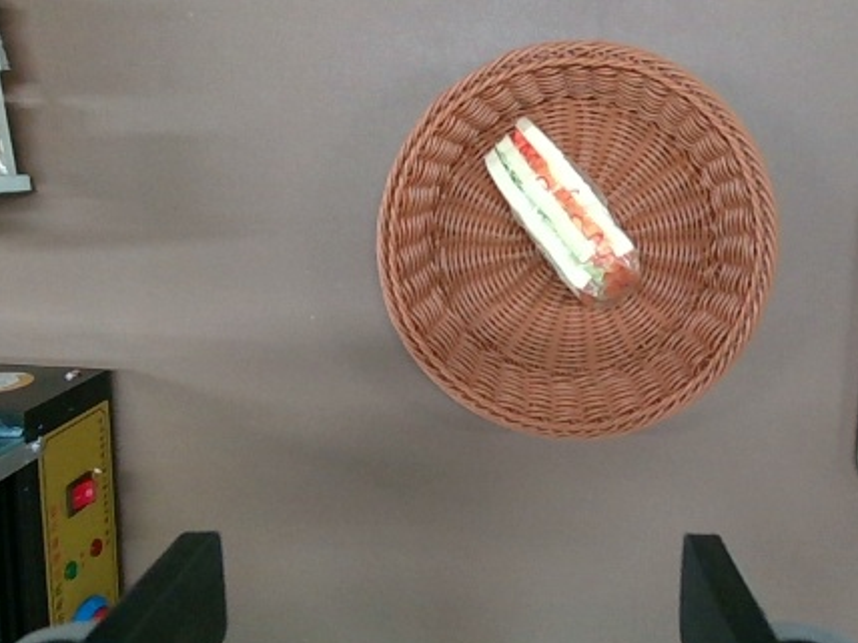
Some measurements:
[request] Who's closer to the camera, the basket or the sandwich?
[reply] sandwich
[request] How wide does the hand have to open to take the sandwich in cm? A rough figure will do.
[reply] 5
[request] Measure the width of the basket from the image. (Unit: cm) A rough figure will do.
[reply] 29
[request] Between the sandwich seen at (x=562, y=213) and the basket seen at (x=454, y=309), how far is it in cm? A rough figure will do.
[reply] 14
